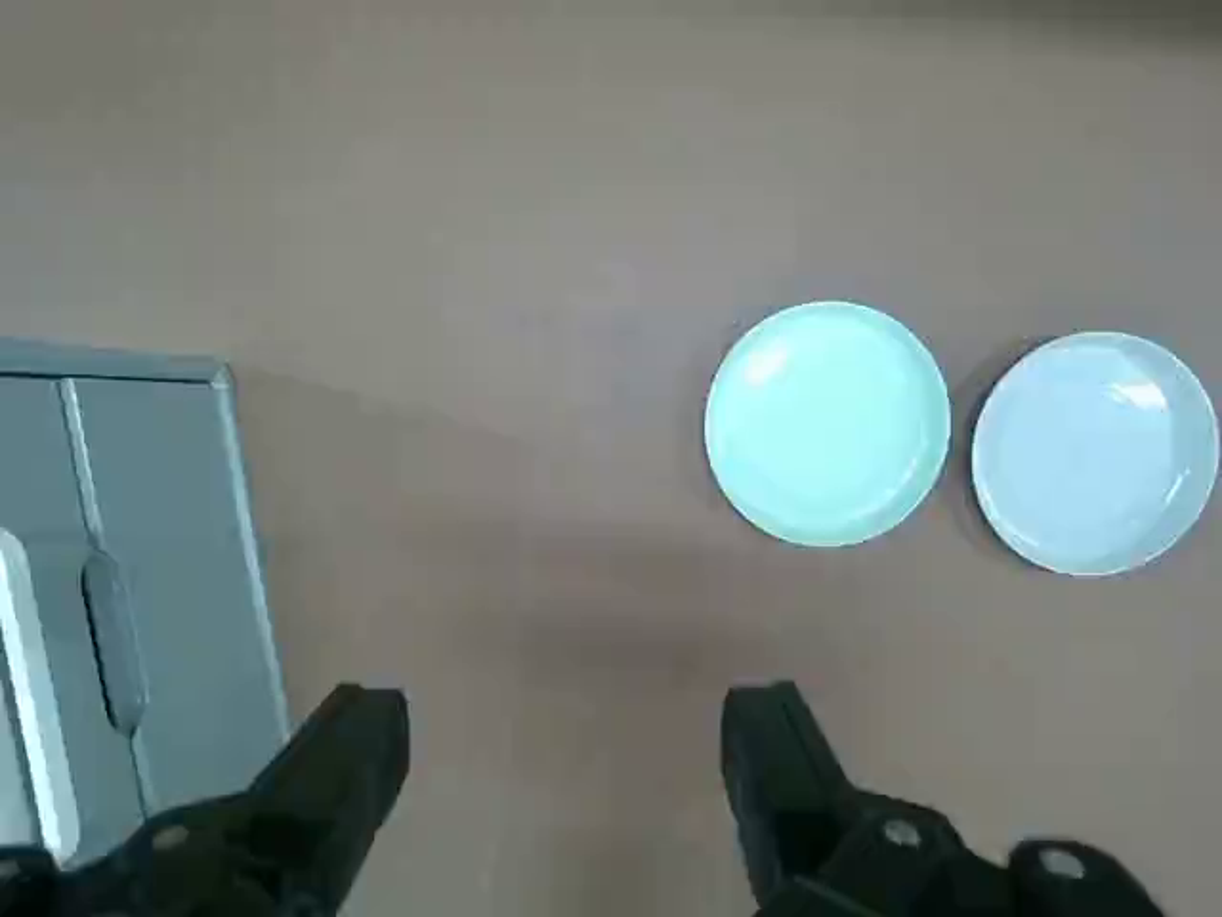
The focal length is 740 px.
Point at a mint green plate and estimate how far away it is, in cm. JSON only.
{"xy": [829, 405], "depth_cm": 57.2}
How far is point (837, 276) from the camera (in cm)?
56.5
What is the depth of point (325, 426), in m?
0.579
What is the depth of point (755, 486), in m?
0.575
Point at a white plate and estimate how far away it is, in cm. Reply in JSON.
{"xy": [1096, 434], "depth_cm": 56.9}
